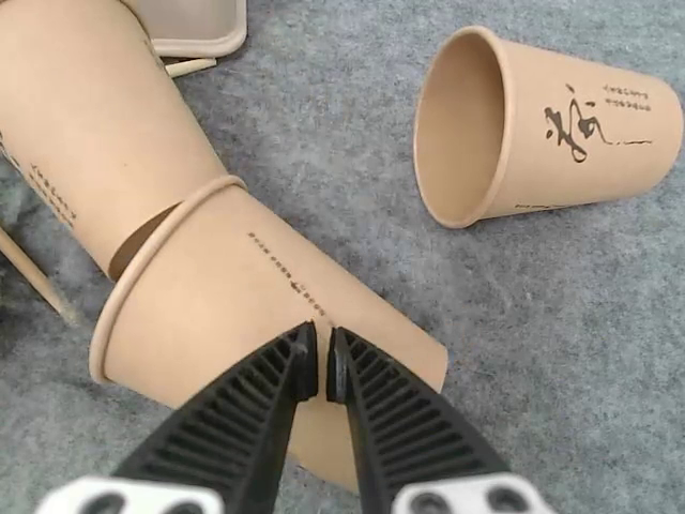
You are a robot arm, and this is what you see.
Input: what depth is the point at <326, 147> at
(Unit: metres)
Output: 0.221 m or so.
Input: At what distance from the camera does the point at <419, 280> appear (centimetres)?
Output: 19.8 cm or so.
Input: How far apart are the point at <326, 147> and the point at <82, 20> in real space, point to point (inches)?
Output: roughly 4.1 in
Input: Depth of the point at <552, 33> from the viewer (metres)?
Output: Roughly 0.260 m from the viewpoint.
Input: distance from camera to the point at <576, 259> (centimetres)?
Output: I'd say 20.8 cm.
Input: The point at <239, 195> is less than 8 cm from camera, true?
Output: No.
